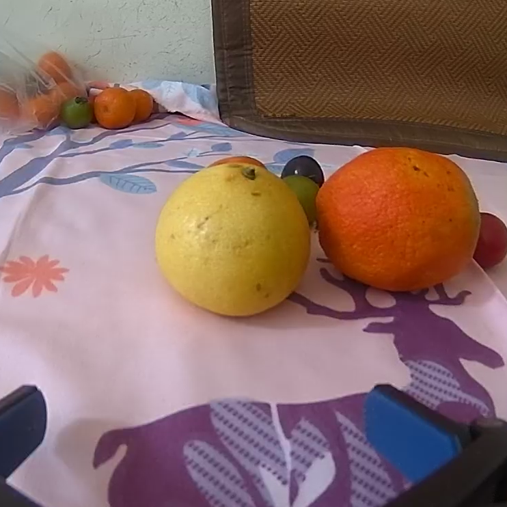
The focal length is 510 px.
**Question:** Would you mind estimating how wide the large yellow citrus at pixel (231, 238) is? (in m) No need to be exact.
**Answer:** 0.06

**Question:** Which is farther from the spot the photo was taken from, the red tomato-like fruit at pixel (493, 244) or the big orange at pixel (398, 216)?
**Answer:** red tomato-like fruit

